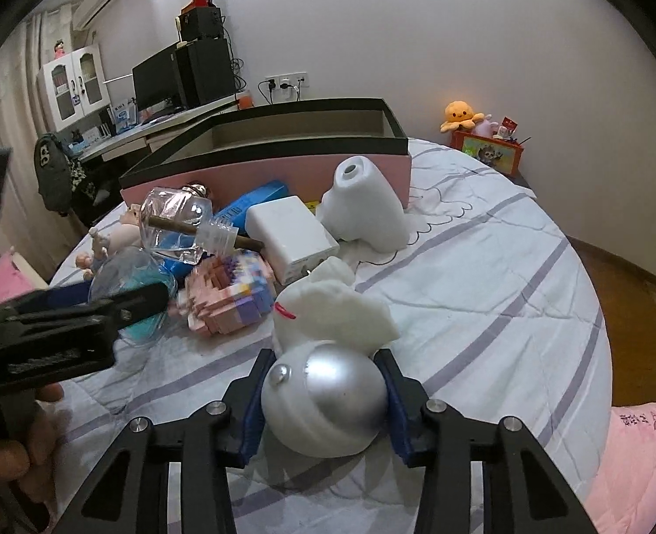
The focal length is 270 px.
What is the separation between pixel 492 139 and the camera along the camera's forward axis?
0.918 m

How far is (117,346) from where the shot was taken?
0.129 metres

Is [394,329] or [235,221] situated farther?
[235,221]

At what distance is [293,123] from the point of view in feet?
1.241

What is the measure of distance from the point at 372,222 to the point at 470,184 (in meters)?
0.153

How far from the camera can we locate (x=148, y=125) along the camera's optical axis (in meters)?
1.113

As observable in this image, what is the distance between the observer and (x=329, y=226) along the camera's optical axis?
0.175m

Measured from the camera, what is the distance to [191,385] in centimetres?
11.2

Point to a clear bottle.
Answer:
(180, 226)

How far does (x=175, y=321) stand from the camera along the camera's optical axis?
14.2cm

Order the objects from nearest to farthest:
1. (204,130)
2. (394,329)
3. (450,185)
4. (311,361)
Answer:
(311,361), (394,329), (450,185), (204,130)

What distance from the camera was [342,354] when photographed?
89 mm

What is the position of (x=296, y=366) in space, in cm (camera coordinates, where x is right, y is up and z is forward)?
(-1.0, -3.1, 8.0)

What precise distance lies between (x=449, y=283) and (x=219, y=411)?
0.136 meters

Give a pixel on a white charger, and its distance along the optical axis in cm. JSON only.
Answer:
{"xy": [290, 234], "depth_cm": 15.6}

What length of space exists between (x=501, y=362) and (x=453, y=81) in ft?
4.516

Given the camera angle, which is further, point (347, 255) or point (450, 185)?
point (450, 185)

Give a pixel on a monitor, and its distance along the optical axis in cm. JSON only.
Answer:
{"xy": [163, 85], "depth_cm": 115.6}

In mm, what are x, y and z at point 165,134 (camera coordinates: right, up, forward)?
(-748, 637, 989)

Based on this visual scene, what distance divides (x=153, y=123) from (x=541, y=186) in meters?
2.130
